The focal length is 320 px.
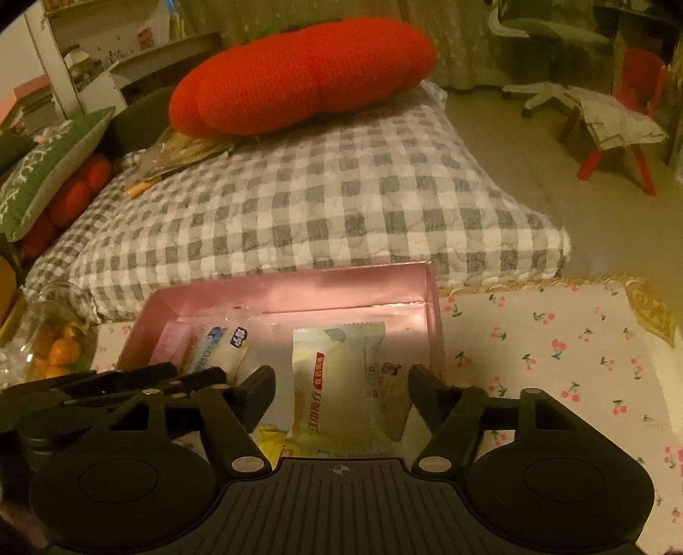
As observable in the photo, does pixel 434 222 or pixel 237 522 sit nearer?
pixel 237 522

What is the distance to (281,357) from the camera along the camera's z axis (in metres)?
0.246

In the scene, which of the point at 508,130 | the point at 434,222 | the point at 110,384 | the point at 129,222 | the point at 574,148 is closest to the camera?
the point at 110,384

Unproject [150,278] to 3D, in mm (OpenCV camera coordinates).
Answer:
(-202, -17, 293)

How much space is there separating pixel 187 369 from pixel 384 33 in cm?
40.1

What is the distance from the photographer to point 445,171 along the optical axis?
9.97 inches

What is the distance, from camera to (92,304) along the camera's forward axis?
31.3cm

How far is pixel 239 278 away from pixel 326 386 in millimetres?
118

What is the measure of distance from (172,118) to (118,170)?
0.424 metres

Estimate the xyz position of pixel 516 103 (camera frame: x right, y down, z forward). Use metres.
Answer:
(0.921, -1.011, 1.278)

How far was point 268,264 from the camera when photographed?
0.266 m

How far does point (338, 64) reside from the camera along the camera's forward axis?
0.857 ft

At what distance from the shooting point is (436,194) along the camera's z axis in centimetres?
24.2

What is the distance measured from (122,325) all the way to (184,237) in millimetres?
149

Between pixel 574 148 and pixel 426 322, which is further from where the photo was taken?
pixel 574 148

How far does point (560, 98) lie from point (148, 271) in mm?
1747

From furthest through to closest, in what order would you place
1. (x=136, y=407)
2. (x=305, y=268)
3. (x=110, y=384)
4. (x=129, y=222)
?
(x=129, y=222)
(x=305, y=268)
(x=110, y=384)
(x=136, y=407)

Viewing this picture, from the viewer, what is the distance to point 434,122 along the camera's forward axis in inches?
13.25

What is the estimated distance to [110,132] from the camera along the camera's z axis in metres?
0.542

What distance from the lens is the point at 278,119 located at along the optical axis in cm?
30.6

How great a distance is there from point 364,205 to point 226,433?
214 mm

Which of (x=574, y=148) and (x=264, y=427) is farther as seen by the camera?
(x=574, y=148)

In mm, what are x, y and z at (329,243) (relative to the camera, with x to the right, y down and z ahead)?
(-10, -41, 253)
